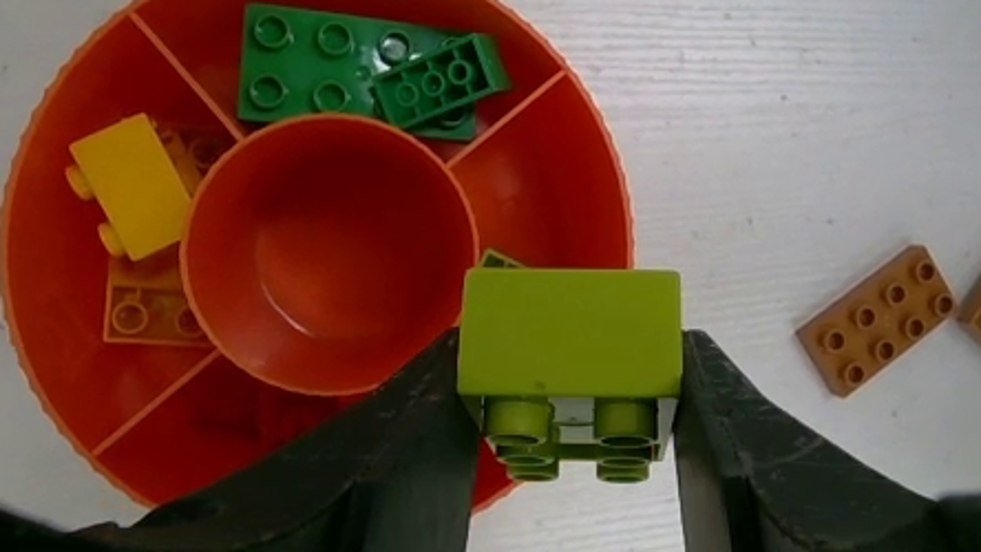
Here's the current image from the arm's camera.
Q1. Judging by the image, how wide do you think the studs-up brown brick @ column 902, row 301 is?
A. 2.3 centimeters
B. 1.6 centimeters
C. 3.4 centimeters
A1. C

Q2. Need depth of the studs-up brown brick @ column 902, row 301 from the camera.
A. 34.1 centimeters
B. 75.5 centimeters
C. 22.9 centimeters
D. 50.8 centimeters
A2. A

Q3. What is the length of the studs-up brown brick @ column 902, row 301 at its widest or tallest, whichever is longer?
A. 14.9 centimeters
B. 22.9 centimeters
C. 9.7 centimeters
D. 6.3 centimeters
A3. D

